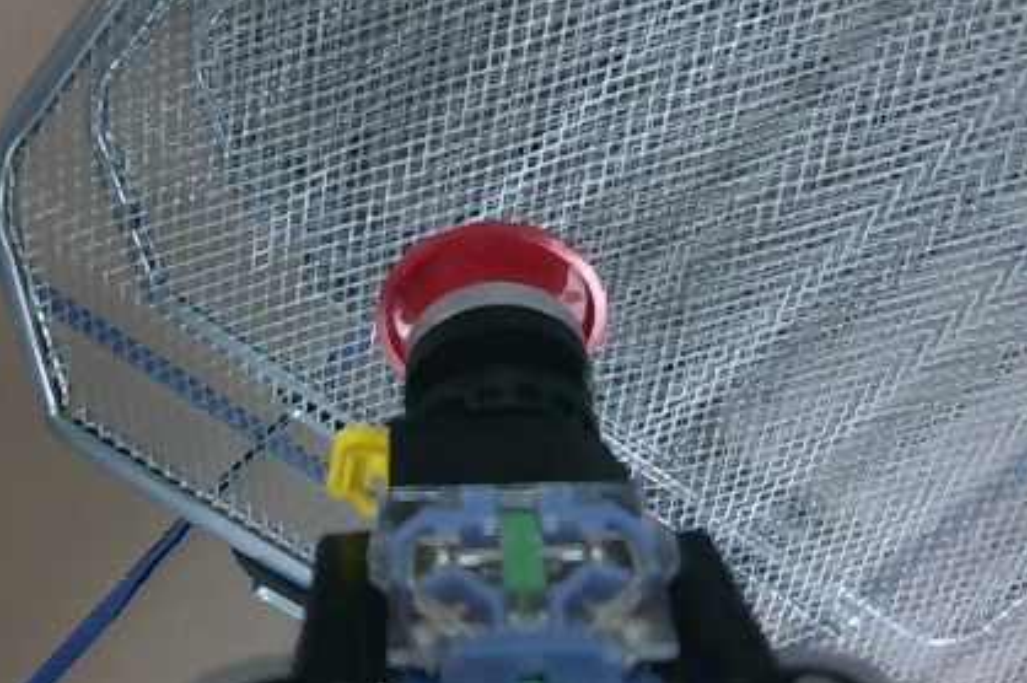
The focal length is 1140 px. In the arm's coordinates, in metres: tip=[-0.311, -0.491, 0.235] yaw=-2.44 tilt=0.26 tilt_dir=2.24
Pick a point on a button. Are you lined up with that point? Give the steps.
Button: at (499, 411)
Going straight down, the gripper lands at: (514, 598)
Offset right in the image ≈ -0.001 m
Offset up in the image ≈ 0.019 m
Image right, in the arm's axes = (cos(yaw), sin(yaw)) = (cos(-2.44), sin(-2.44)) = (-0.764, -0.645)
Image up, in the arm's axes = (-sin(yaw), cos(yaw)) = (0.645, -0.764)
Move = offset right × image right + offset up × image up = -0.001 × (-0.764, -0.645) + 0.019 × (0.645, -0.764) = (0.013, -0.014) m
Goal = tip + move = (-0.311, -0.491) + (0.013, -0.014) = (-0.298, -0.505) m
Distance to move = √(0.013² + (-0.014)²) = 0.019 m
Lined up (within 0.02 m)? 0.019 < 0.02, so yes
